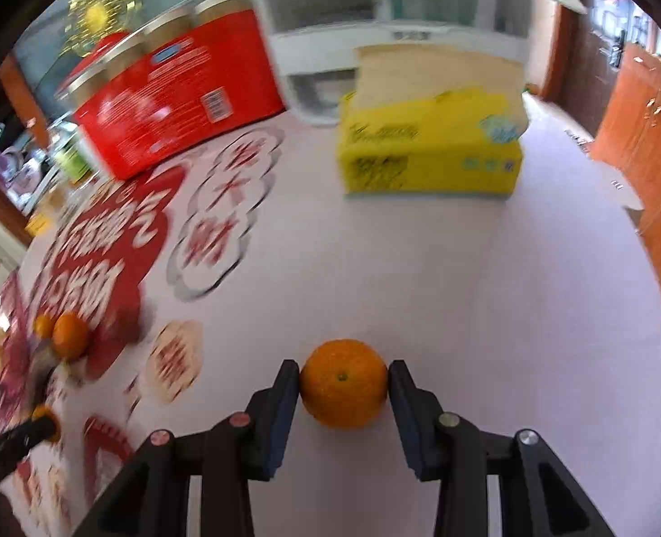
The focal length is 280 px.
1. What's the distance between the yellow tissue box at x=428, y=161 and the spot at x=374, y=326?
11.2 cm
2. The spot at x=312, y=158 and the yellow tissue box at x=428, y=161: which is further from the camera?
The spot at x=312, y=158
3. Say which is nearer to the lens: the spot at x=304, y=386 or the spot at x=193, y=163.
The spot at x=304, y=386
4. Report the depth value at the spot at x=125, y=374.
16.3 cm
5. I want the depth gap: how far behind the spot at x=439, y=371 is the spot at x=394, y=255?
4.3 cm
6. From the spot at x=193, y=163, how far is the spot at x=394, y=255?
27.1 cm
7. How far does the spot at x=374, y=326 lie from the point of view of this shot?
15.2 cm
